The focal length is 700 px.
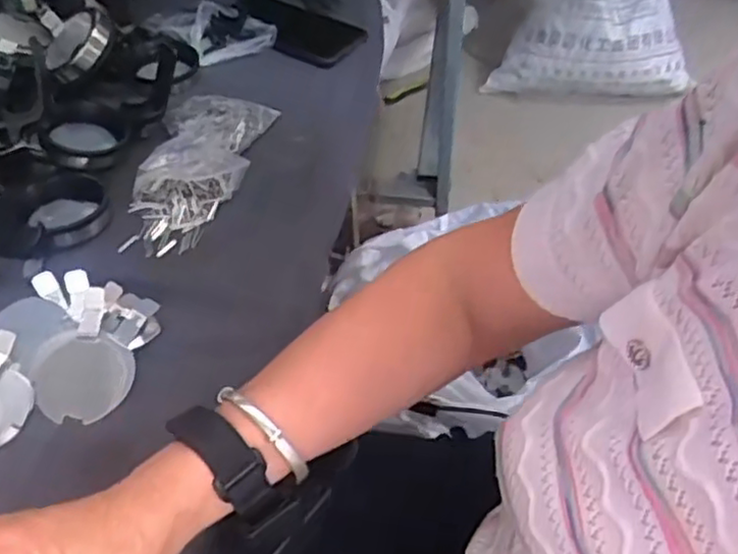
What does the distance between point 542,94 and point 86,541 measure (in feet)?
4.66

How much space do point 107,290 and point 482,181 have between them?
1.35m

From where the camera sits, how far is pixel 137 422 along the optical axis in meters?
0.43

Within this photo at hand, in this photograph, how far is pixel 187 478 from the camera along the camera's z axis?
13.05 inches

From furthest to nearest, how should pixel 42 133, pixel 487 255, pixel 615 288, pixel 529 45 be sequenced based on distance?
pixel 529 45 > pixel 42 133 > pixel 487 255 > pixel 615 288

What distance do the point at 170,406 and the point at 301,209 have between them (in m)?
0.22

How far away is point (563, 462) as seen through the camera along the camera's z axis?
0.29 metres

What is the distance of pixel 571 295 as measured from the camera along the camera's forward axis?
0.34 m

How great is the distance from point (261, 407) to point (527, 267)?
0.15 m

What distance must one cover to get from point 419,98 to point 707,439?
1.39 meters

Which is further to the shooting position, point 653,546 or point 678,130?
point 678,130

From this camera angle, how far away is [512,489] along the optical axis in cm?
32.0

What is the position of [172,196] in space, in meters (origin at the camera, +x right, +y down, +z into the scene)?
(-0.157, -0.065, 0.557)

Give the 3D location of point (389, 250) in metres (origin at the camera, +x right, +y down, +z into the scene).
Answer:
(0.022, -0.028, 0.722)

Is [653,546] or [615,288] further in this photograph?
[615,288]

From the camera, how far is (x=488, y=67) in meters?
1.77

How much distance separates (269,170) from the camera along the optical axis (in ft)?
1.93

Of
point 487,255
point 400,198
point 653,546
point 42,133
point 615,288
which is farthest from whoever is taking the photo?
point 400,198

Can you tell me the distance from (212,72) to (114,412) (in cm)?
39.7

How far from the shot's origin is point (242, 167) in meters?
0.57

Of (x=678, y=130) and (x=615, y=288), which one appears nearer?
(x=678, y=130)

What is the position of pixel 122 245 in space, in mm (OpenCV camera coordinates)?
(-187, -24, 529)

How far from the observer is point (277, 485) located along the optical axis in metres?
0.36
